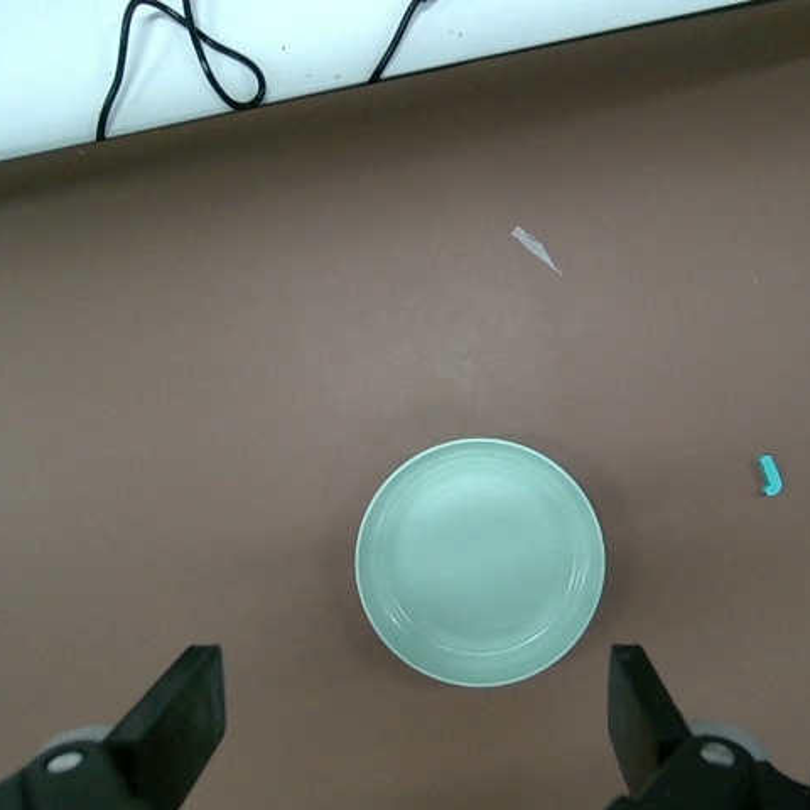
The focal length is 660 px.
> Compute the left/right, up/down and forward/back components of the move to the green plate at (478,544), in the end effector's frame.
2.5 cm right, 7.9 cm down, 37.0 cm forward
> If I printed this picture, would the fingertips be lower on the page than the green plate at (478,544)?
yes
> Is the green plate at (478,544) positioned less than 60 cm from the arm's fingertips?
yes
